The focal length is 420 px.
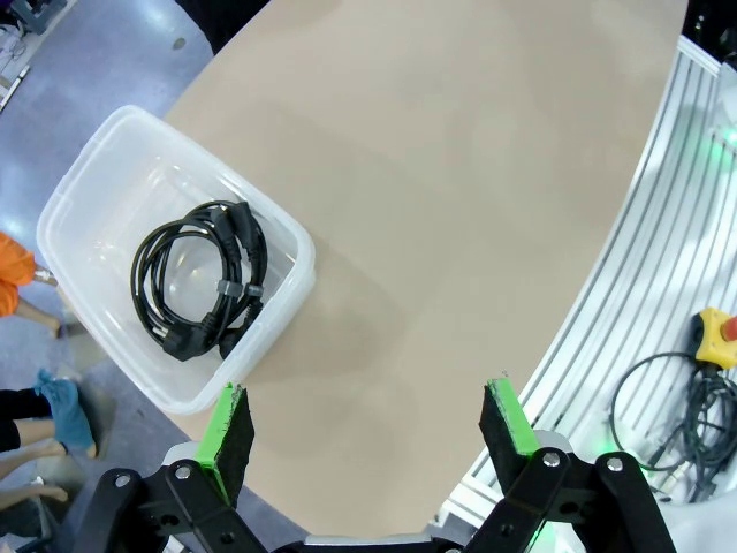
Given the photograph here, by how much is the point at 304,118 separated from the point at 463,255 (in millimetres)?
265

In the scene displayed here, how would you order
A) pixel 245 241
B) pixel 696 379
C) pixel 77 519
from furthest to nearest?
1. pixel 77 519
2. pixel 696 379
3. pixel 245 241

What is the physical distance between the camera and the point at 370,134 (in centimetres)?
48.6

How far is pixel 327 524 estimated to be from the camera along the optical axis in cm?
40.6

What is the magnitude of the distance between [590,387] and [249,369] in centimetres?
46.8

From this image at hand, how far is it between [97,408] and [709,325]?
190.5 centimetres

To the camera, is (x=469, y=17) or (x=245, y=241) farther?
(x=469, y=17)

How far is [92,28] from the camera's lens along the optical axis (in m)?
1.901

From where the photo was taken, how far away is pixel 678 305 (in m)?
0.536

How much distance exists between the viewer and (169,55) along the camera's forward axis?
1.704 meters

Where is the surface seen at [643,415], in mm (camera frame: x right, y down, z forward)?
(419, 198, 513)

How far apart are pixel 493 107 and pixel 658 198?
1.160 ft

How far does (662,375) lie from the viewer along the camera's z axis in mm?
520

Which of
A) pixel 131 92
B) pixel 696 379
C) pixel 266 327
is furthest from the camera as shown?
pixel 131 92

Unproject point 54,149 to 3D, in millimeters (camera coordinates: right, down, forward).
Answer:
(-1684, -729, 1726)

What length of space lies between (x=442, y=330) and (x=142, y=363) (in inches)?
12.15

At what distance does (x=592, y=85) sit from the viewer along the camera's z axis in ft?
1.525

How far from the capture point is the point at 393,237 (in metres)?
0.458

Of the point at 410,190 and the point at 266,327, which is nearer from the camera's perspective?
the point at 266,327

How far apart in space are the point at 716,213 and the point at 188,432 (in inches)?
35.35

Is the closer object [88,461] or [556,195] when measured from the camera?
[556,195]

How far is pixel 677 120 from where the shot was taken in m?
0.590

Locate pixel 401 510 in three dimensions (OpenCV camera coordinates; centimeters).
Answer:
(3.7, 24.2, 40.0)
